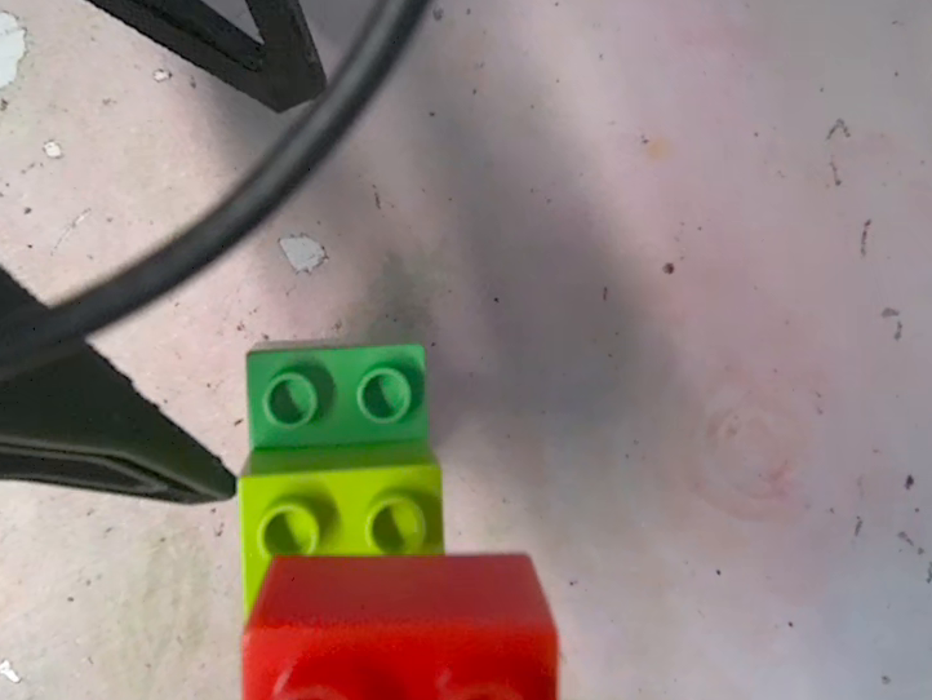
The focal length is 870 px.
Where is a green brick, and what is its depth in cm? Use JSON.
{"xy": [340, 503], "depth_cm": 12.5}
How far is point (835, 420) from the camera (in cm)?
26.4
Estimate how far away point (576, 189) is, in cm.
25.8
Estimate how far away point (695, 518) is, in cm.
26.1
